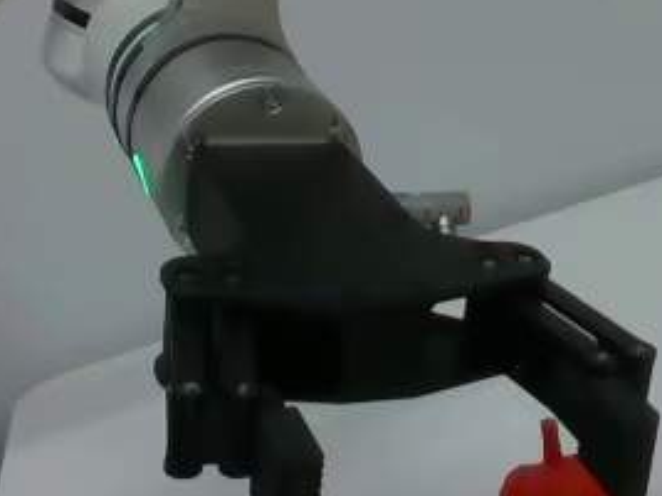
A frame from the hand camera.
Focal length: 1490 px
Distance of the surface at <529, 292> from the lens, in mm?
393 millimeters.
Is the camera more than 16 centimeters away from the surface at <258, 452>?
Yes.
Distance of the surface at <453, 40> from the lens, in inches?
34.0 inches.
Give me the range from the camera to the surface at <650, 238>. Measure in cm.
79.6 centimeters.
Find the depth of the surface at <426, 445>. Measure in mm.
640 millimeters.
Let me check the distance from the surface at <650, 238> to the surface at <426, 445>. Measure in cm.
22.2 centimeters.
